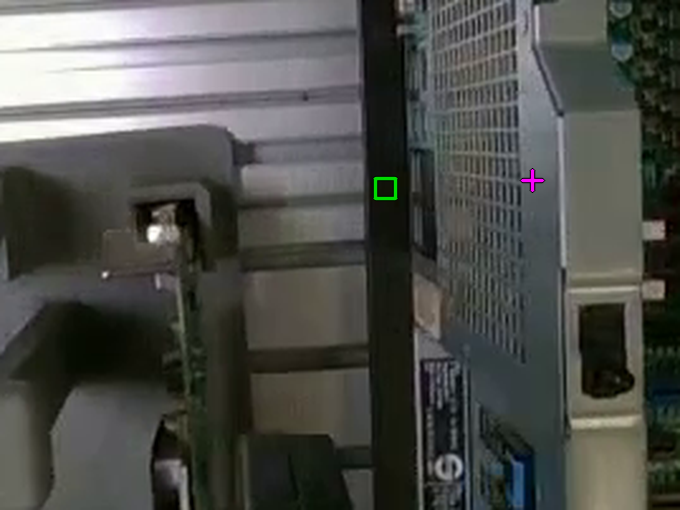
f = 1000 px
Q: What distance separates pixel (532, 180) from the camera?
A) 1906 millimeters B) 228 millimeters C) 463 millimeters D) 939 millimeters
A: B
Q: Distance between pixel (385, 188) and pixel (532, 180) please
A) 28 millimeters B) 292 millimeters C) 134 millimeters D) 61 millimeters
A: C
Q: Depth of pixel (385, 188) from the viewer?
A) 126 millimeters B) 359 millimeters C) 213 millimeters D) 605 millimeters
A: B
